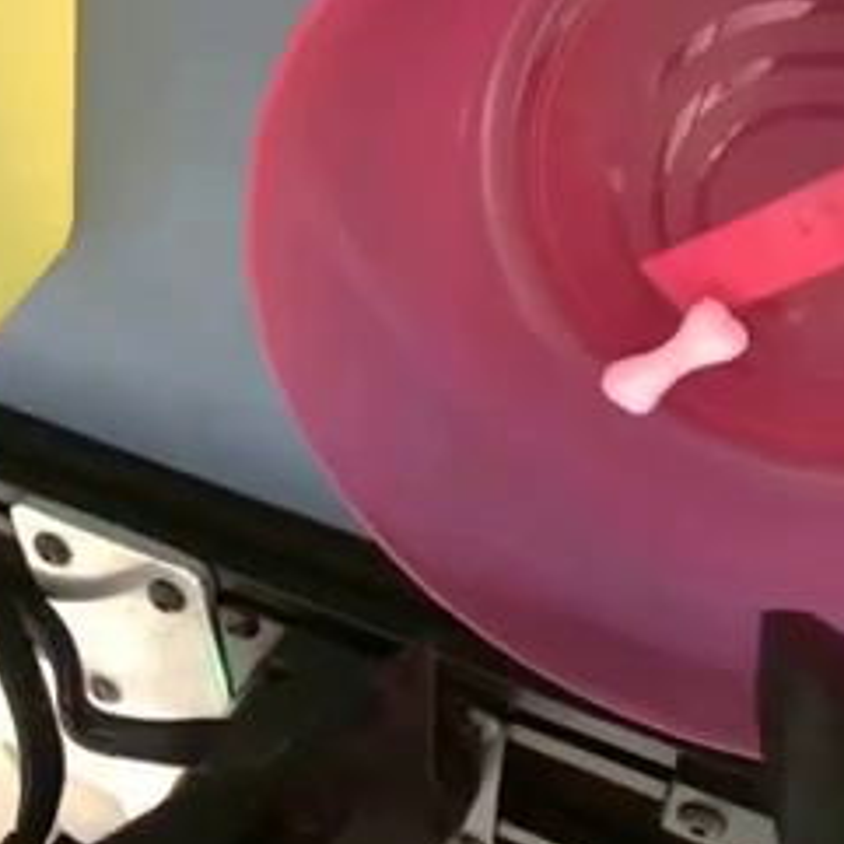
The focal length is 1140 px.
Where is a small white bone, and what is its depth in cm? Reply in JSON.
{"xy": [712, 334], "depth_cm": 16.1}
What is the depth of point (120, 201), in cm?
20.5
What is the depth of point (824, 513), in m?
0.164
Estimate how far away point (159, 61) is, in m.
0.180
